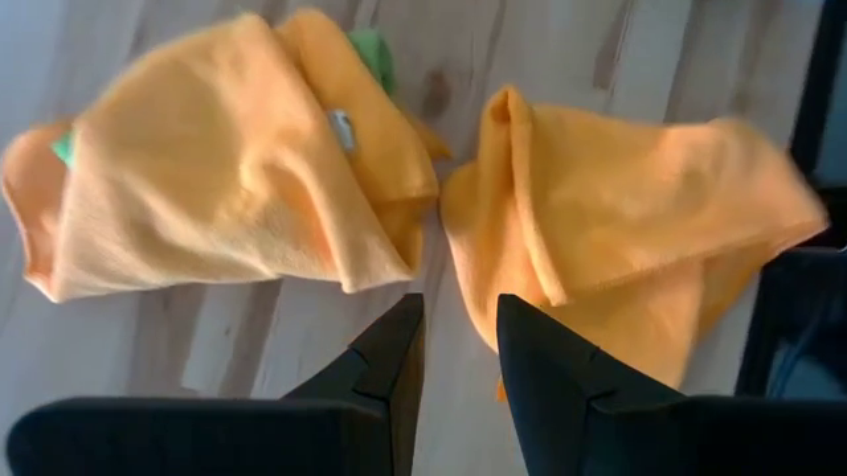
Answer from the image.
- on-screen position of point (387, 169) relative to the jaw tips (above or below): above
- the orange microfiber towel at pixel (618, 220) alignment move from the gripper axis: right: 0.108 metres, down: 0.022 metres
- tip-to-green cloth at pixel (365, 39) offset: left: 0.045 metres, up: 0.081 metres, forward: 0.169 metres
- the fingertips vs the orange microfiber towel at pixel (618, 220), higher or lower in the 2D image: lower
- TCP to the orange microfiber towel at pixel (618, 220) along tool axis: 0.158 metres
